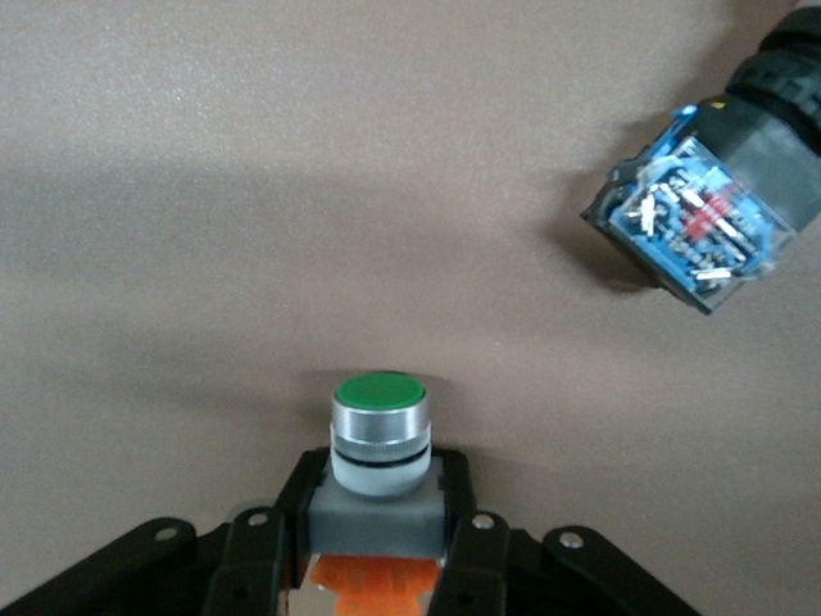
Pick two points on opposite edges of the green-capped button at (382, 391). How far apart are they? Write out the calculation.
Actual size ≈ 2.4 cm
Edge pixels: (336, 391), (425, 391)
Size in pixels = 425 − 336 = 89 px
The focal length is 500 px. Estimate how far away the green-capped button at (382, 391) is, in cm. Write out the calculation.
Depth = focal length × actual size / size in pixels = 500 × 2.4 / 89 = 13.5 cm
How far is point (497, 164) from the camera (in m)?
0.13
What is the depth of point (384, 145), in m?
0.13
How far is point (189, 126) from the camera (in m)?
0.14
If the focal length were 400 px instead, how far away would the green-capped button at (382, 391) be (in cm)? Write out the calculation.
Depth = focal length × actual size / size in pixels = 400 × 2.4 / 89 = 10.8 cm
